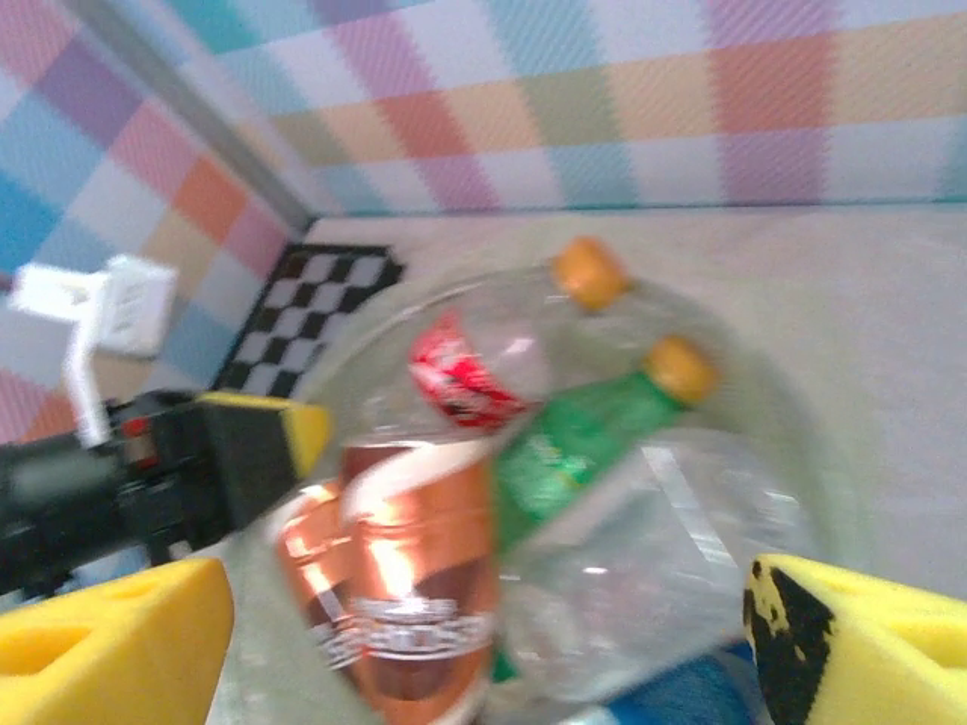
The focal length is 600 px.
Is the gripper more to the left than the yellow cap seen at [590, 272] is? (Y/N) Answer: Y
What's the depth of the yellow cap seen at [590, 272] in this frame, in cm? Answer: 23.6 cm
